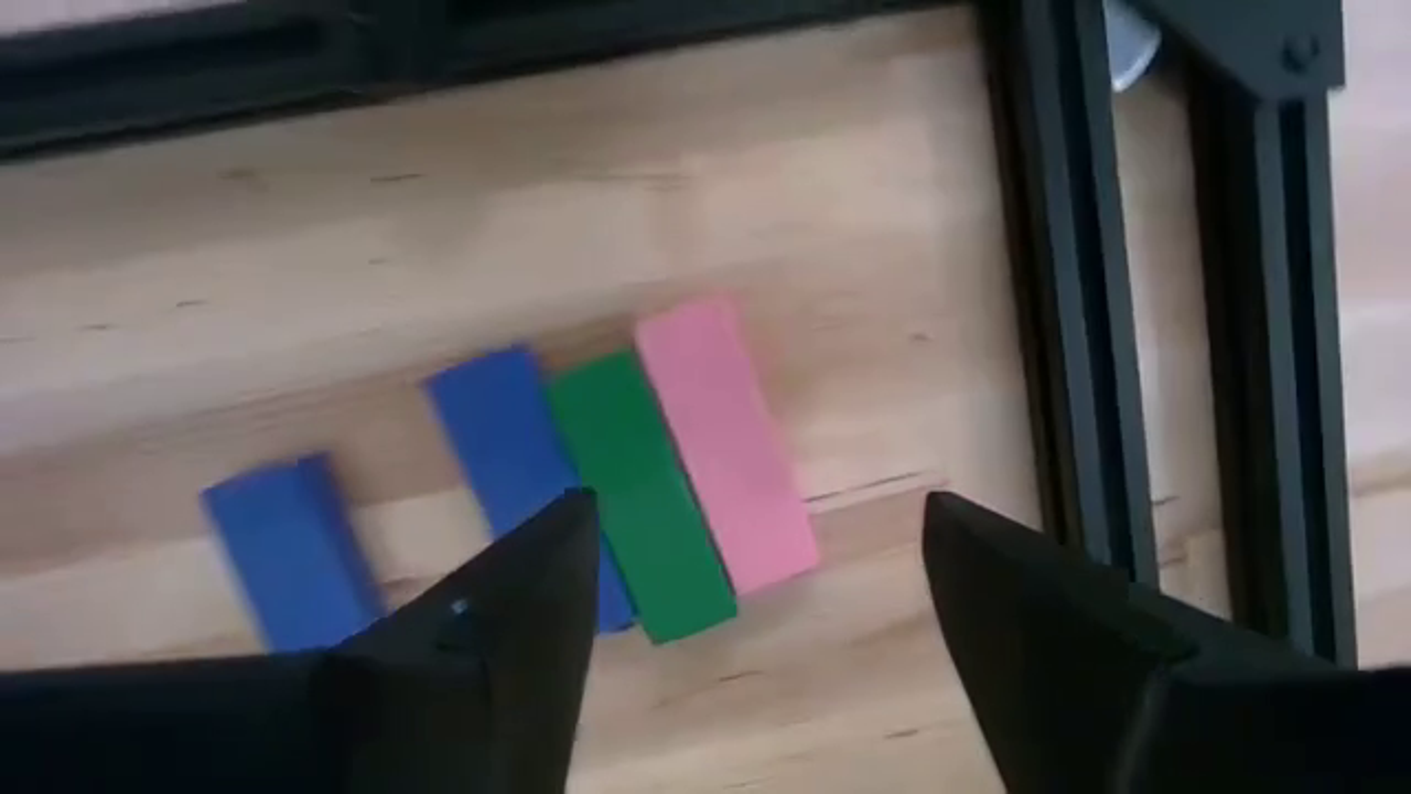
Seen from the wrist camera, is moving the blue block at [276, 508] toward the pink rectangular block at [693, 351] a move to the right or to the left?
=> right
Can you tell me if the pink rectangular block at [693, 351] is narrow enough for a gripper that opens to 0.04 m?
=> yep
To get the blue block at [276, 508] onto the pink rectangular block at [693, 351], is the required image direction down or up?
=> up
